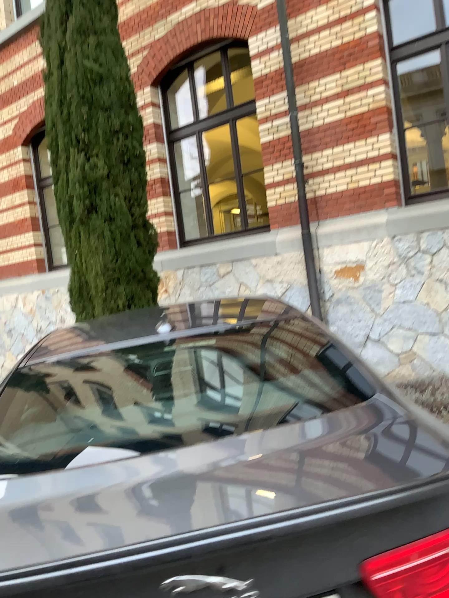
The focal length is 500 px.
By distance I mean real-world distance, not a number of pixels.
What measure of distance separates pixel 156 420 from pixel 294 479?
0.50 metres

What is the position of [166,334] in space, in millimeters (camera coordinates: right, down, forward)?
(-215, 156, 1862)

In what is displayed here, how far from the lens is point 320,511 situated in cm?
90

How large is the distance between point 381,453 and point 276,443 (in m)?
0.24

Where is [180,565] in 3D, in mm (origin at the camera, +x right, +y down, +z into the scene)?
(-74, 467, 852)

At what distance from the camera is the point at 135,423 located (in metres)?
1.43

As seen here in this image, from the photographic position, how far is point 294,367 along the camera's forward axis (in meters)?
1.72

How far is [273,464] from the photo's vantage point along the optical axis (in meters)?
1.08

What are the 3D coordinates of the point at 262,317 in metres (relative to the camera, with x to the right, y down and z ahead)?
(0.14, 0.10, 1.88)

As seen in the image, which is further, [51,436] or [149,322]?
[149,322]

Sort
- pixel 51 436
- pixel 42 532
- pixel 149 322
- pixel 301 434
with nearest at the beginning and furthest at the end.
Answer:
pixel 42 532 → pixel 301 434 → pixel 51 436 → pixel 149 322

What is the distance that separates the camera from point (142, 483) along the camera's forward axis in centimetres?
111

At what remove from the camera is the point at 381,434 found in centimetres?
124

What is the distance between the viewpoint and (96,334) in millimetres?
1980

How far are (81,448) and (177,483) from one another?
0.36m

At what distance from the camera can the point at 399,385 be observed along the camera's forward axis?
14.2 ft

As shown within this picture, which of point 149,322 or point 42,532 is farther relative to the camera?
point 149,322

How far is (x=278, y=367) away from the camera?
173 centimetres

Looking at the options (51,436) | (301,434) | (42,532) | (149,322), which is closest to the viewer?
(42,532)

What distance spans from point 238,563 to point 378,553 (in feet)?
0.90

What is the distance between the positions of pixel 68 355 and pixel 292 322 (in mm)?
844

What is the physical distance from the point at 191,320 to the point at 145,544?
3.50ft
